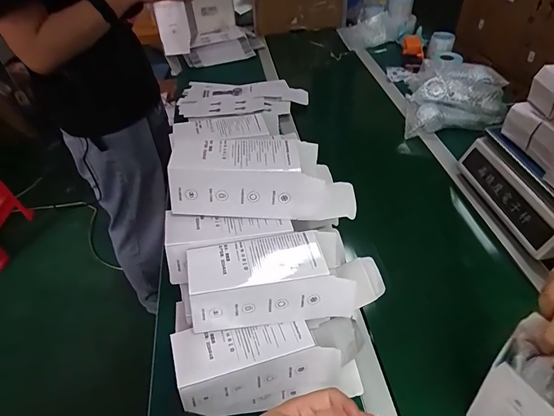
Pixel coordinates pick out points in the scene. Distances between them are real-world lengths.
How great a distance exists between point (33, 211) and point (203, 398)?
1.929 meters

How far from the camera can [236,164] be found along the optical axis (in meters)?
0.462

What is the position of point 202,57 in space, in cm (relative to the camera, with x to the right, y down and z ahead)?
(-26.5, -53.7, 134.3)

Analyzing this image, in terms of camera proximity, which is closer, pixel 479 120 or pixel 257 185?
pixel 257 185

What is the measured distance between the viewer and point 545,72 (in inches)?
26.21

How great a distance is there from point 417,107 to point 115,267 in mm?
1458

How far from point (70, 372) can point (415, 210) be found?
177.1cm

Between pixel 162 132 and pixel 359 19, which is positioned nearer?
pixel 162 132

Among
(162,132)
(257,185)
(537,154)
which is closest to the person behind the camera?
(257,185)

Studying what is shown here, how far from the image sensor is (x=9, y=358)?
173.3 centimetres

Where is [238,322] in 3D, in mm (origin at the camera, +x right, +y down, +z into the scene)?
(-46, 137, 450)

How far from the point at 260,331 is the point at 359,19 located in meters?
1.413

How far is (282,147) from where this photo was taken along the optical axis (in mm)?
496

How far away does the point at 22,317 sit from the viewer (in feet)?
5.686

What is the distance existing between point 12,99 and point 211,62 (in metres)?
1.621

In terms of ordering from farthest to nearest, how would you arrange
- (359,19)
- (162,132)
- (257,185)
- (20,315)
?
(20,315), (359,19), (162,132), (257,185)

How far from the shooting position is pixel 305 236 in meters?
0.484

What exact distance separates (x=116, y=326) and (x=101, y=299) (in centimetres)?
16.1

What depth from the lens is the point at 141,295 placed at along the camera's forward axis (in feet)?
4.589

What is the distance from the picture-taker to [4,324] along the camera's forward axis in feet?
5.612

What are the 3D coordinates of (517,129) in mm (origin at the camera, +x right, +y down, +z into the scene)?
(458, -150, 719)

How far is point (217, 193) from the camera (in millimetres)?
470

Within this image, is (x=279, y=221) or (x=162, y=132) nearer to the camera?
(x=279, y=221)
